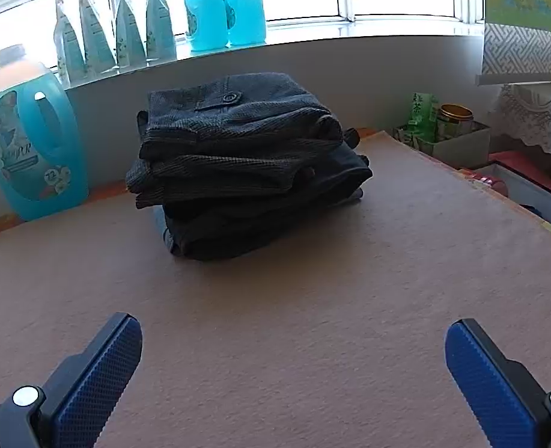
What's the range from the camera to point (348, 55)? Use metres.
Maybe 0.624 m.
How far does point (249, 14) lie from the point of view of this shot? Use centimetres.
60.1 cm.
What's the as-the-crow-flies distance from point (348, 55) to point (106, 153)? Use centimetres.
Best guess: 46.5 cm.
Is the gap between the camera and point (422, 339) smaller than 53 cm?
Yes
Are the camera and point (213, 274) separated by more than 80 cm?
No
